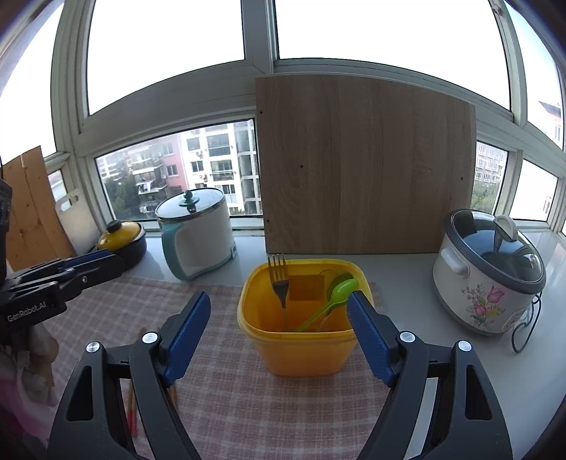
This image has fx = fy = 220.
### Given the spot at pixel (267, 311) and the spot at pixel (187, 218), return the one farther from the camera.
the spot at pixel (187, 218)

### Along the viewing direction, how far away is the spot at pixel (319, 57) in cm?
39.8 centimeters

### Work out how far the spot at pixel (187, 108) is from the camera's viewpoint. Answer in cm.
42.6 centimeters

